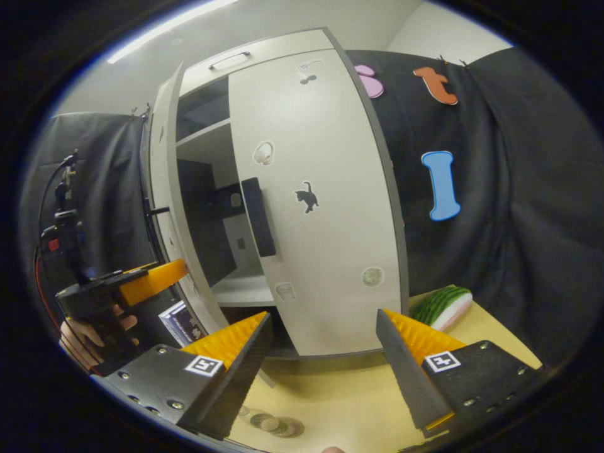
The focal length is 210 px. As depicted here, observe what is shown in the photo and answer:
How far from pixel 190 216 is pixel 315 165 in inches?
15.84

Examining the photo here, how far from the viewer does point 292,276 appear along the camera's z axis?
0.375m

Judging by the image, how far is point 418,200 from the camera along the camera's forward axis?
62.8cm

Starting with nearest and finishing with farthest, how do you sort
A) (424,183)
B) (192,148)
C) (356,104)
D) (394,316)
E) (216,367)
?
1. (216,367)
2. (394,316)
3. (356,104)
4. (192,148)
5. (424,183)

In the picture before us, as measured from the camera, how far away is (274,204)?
1.154ft

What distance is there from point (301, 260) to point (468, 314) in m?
0.636

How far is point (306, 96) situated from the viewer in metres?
0.299

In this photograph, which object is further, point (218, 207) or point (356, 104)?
point (218, 207)

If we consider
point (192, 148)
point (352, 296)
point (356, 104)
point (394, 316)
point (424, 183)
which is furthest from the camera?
point (424, 183)

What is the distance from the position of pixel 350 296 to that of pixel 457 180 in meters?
0.642

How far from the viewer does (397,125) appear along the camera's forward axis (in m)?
0.581

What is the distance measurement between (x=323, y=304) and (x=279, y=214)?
0.221 meters

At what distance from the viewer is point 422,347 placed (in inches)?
2.99

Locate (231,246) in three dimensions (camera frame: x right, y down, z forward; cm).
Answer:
(-25.5, 7.9, 69.1)

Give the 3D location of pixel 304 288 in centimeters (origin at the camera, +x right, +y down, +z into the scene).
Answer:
(0.4, 13.7, 37.6)

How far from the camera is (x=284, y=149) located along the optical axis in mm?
328

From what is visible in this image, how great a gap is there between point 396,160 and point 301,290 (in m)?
0.579

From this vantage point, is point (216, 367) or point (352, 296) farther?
point (352, 296)

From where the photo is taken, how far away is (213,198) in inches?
25.44

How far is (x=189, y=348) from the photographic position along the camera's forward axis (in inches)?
3.19

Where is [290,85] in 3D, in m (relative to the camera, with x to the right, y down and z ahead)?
(-0.031, -0.312, 0.298)

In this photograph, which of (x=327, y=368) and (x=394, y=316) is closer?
(x=394, y=316)

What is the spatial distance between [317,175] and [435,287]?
76.0cm
